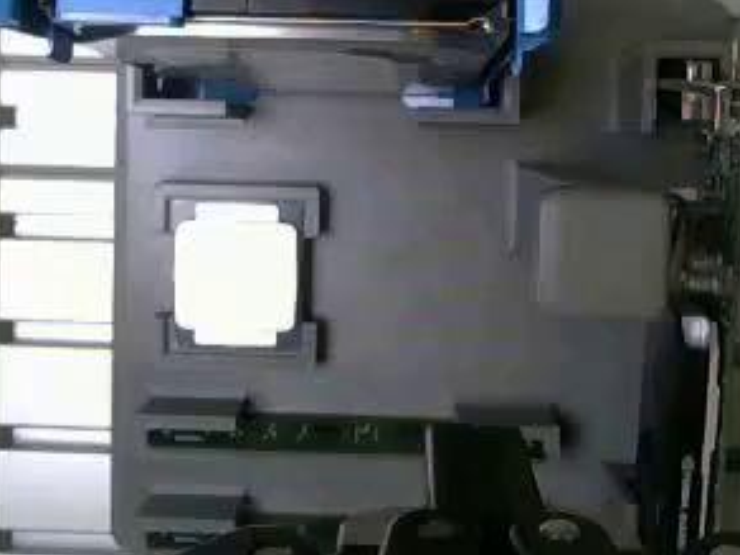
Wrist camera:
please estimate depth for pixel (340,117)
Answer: Maybe 35.0 cm.
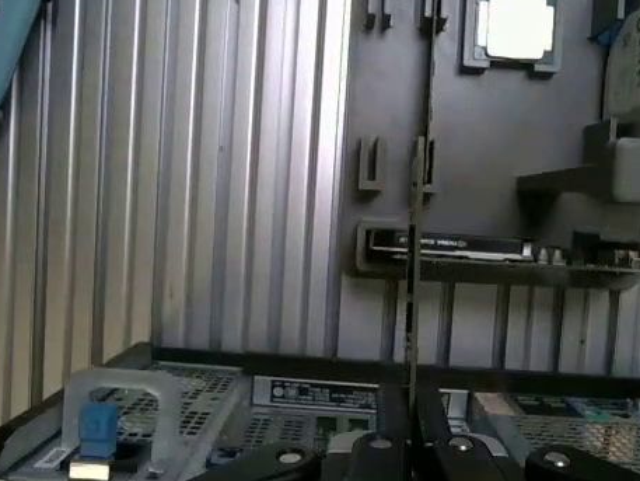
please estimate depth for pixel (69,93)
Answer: Maybe 38.0 cm.
